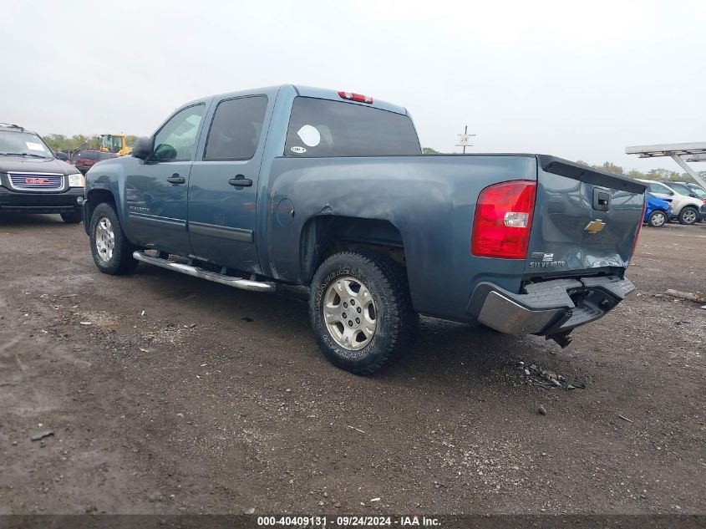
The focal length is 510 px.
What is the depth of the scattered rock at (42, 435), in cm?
247.7
